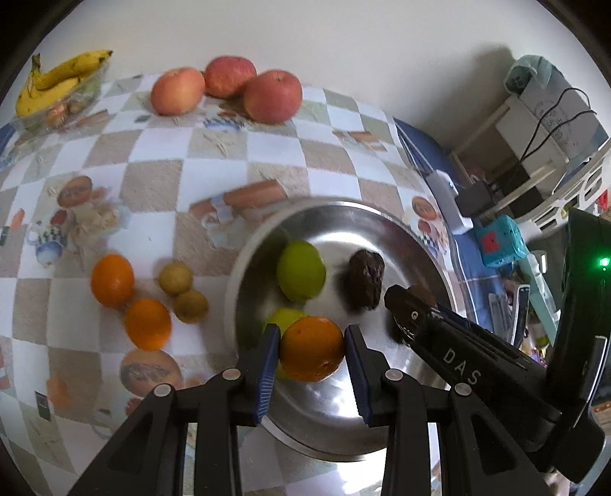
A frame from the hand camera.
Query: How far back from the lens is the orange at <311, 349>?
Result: Roughly 10.3 cm.
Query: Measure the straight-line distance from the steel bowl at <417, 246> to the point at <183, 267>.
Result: Roughly 22.9 cm.
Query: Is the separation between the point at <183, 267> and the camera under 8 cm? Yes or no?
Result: No.
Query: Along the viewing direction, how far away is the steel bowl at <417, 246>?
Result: Roughly 24.0 cm.
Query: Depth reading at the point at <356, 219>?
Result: Roughly 22.8 cm.
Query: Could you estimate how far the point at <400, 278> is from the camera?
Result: Roughly 24.8 cm.
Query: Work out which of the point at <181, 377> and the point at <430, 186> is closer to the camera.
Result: The point at <181, 377>.
